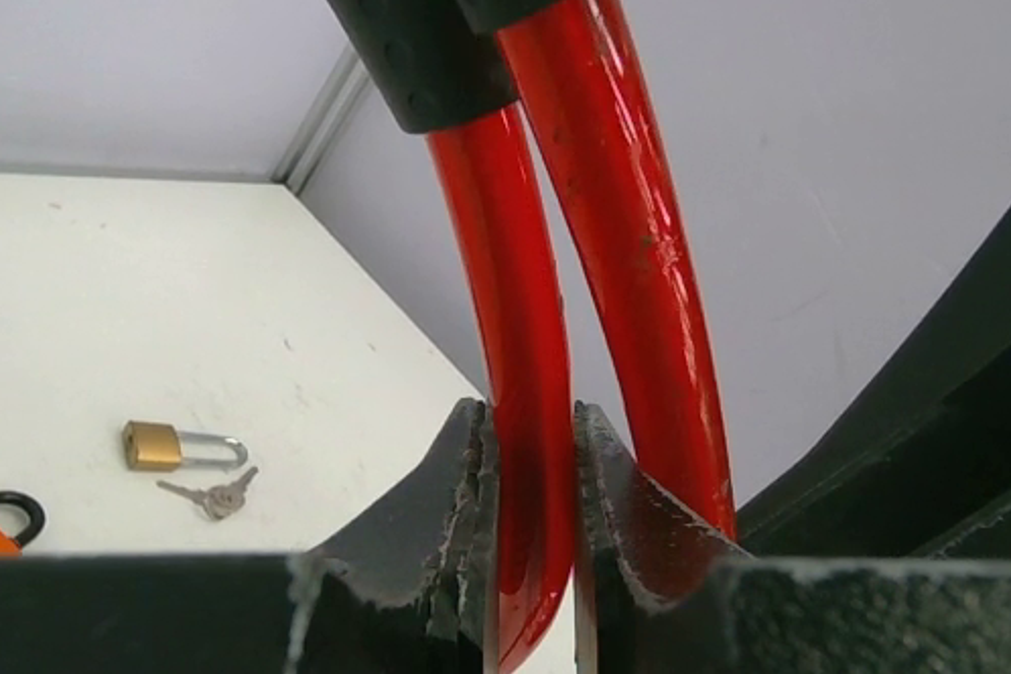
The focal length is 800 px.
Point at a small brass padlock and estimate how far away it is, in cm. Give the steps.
Position in the image: (151, 443)
Edges: (124, 444), (245, 452)
Size in the image = √((245 − 124)² + (452 − 444)²) = 121 px
Physical size ≈ 7.4 cm
Distance from the camera = focal length × physical size / size in the image = 800 × 7.4 / 121 = 48.9 cm
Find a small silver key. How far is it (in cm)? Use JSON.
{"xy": [220, 500], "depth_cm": 46.6}
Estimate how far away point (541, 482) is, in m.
0.12
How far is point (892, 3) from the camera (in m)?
0.59
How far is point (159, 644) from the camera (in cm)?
3.2
